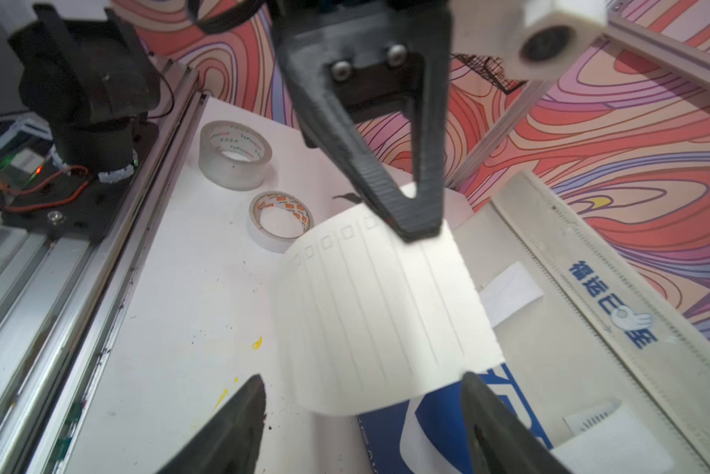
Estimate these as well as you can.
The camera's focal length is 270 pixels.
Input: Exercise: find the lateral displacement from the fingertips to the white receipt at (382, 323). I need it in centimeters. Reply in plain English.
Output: 0.6 cm right.
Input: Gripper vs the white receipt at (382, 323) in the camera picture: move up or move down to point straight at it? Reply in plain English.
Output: Up, in the camera frame.
